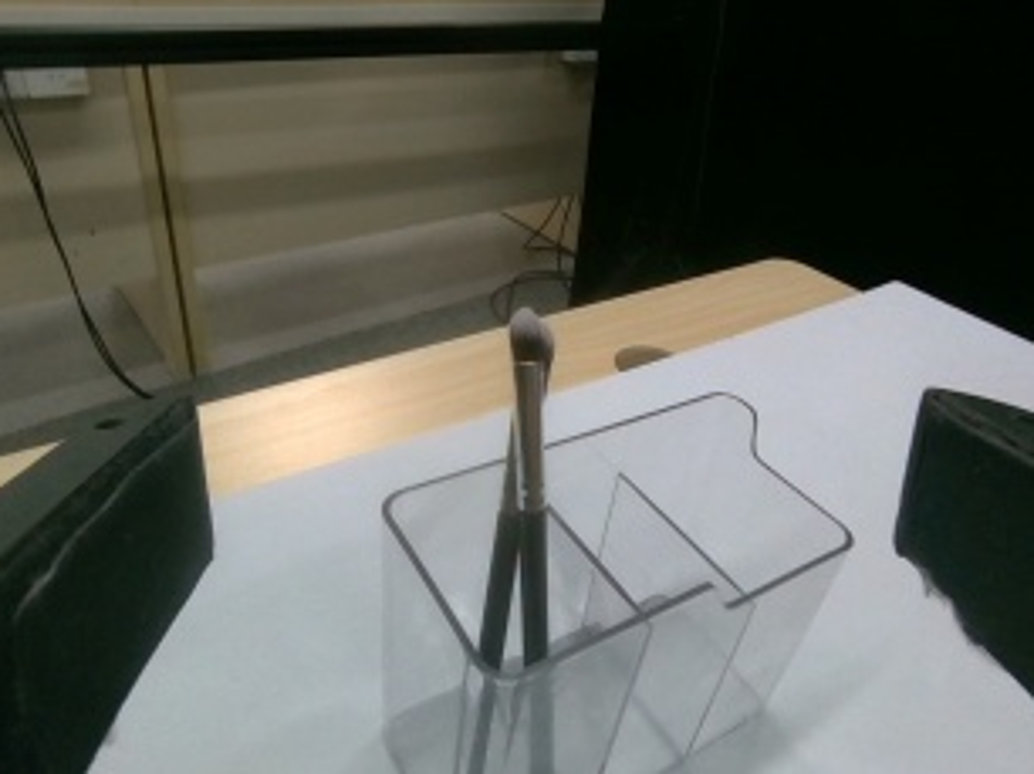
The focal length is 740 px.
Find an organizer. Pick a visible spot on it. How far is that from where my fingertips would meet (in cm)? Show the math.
Where the fingertips would meet: pixel (543, 420), depth ≈ 11.4 cm
Organizer: pixel (640, 508), depth ≈ 22.8 cm
Forward = object depth - fingertip depth = 22.8 - 11.4 = 11.4 cm
Right of the fingertips ≈ 4.0 cm
Down from the fingertips ≈ 3.5 cm
Distance = √(forward² + right² + down²) = √(11.4² + 4.0² + 3.5²) = 12.6 cm
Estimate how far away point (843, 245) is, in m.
1.182
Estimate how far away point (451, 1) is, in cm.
139.1
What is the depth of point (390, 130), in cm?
150.7
